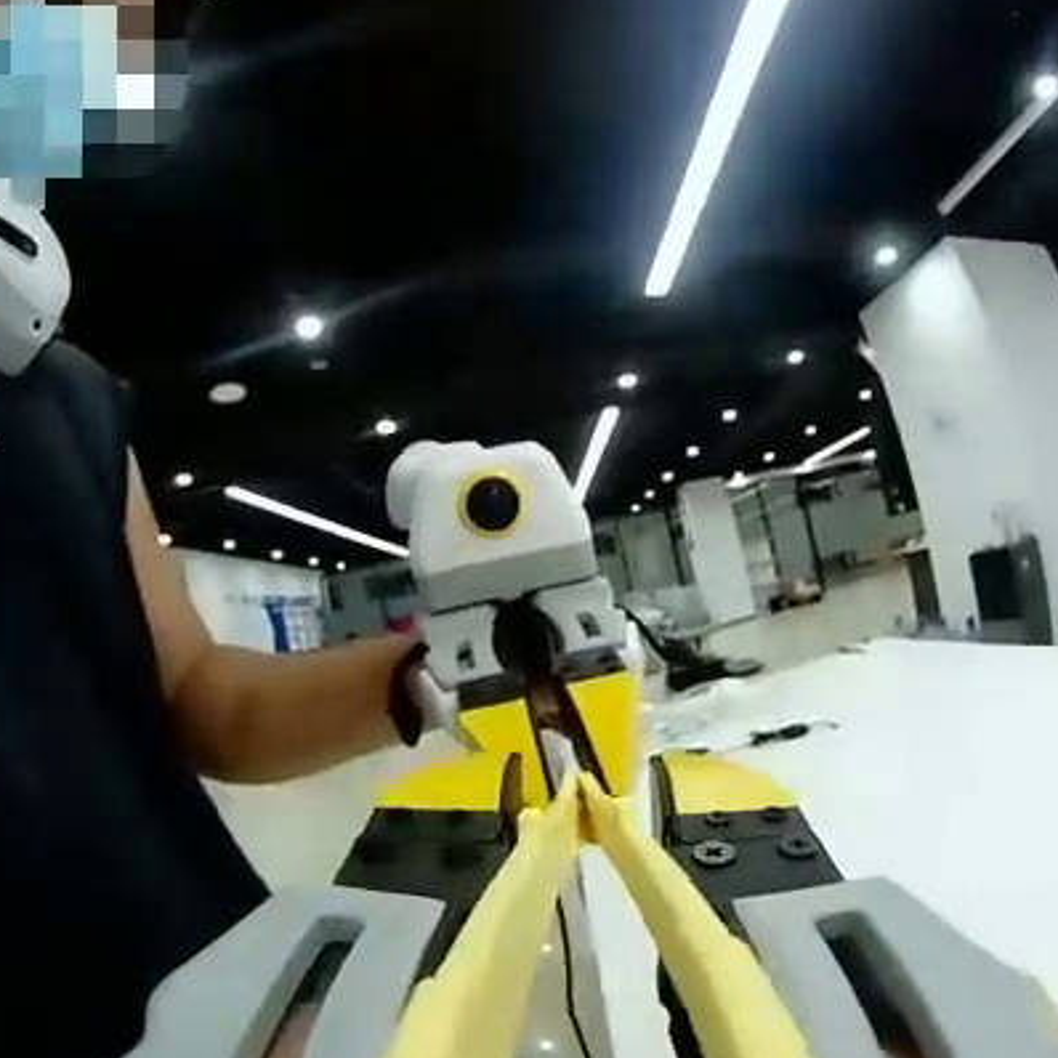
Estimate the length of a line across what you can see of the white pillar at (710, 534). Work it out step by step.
Real span ≈ 138.7 cm
Endpoints: (698, 483), (732, 620)
Span in pixels = √((732 - 698)² + (620 - 483)²) = 141 px
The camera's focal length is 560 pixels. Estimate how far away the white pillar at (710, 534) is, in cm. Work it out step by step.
Depth = focal length · real span / span in pixels = 560 · 138.7 / 141 = 550.9 cm
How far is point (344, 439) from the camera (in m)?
4.077
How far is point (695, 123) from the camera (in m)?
1.634
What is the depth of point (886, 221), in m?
2.594
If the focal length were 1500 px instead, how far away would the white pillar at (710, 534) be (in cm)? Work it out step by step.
Depth = focal length · real span / span in pixels = 1500 · 138.7 / 141 = 1475.5 cm
